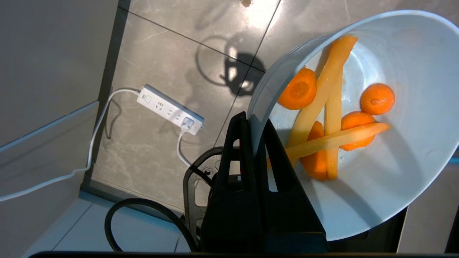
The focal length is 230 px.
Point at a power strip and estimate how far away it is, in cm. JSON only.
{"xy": [152, 99], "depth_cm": 70.9}
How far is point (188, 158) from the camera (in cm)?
82.2
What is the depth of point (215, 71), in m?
0.696
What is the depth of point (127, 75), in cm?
71.6
